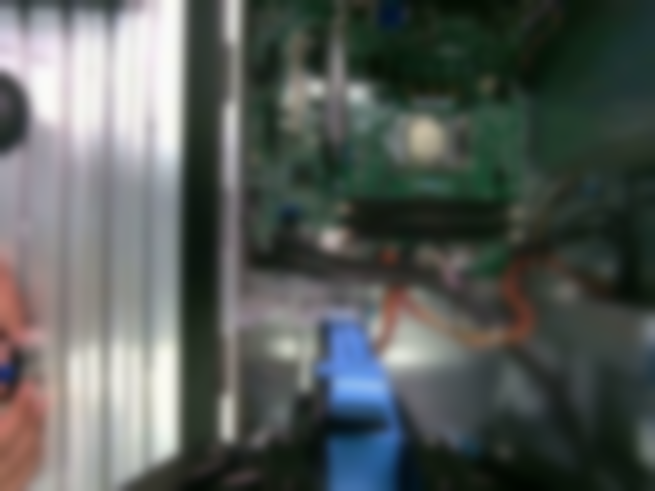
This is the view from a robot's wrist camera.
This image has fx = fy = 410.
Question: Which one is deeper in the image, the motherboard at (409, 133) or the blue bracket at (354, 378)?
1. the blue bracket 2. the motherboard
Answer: 2. the motherboard

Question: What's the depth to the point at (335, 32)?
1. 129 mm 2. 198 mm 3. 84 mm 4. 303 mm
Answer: 4. 303 mm

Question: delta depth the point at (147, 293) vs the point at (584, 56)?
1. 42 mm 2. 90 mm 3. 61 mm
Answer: 2. 90 mm

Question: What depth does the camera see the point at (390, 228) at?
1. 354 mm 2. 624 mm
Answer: 1. 354 mm

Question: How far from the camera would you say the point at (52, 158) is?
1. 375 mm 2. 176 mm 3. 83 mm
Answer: 1. 375 mm

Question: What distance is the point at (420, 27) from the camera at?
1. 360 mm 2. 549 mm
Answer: 1. 360 mm

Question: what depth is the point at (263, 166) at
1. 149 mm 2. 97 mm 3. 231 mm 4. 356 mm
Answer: 4. 356 mm

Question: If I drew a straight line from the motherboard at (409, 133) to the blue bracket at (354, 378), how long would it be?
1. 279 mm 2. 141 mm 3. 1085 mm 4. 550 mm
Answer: 1. 279 mm

